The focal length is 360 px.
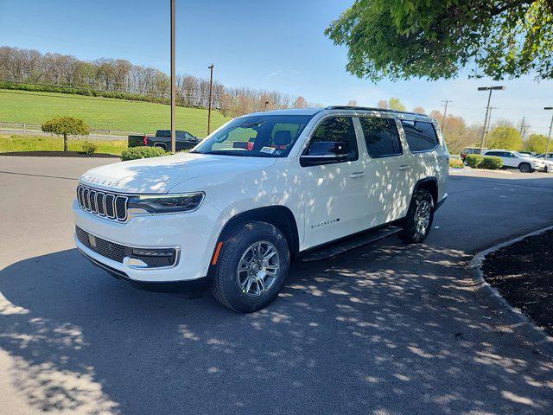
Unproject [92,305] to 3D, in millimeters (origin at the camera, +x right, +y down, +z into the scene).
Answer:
(-1881, 1005, 3729)

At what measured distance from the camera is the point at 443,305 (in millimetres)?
4027

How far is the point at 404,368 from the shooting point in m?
2.88

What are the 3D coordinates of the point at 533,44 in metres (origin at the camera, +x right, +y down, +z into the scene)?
(4.64, -2.94, 6.56)

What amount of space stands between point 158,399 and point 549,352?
10.6 feet

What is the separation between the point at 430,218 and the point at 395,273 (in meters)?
2.03

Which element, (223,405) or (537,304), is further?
(537,304)

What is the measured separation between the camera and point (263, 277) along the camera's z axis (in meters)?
3.74

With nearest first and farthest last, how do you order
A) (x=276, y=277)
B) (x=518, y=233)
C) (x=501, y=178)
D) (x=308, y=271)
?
1. (x=276, y=277)
2. (x=308, y=271)
3. (x=518, y=233)
4. (x=501, y=178)

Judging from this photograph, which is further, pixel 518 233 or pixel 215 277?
pixel 518 233

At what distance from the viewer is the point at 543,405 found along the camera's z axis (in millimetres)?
2525

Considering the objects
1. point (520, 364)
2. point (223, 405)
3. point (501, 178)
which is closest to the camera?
point (223, 405)

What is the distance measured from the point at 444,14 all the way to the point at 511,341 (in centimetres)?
415

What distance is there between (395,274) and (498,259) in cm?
166

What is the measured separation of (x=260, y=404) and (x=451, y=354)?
1728 mm

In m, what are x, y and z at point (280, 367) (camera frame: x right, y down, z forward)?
(0.03, 1.25, 2.84)

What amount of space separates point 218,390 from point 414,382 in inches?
56.9

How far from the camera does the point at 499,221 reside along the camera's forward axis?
8656mm

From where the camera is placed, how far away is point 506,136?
66.6 m

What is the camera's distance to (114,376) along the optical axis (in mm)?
2686

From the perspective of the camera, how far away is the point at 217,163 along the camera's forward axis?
11.9 feet

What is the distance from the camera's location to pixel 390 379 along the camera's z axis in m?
2.74

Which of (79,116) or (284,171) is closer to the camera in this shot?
(284,171)
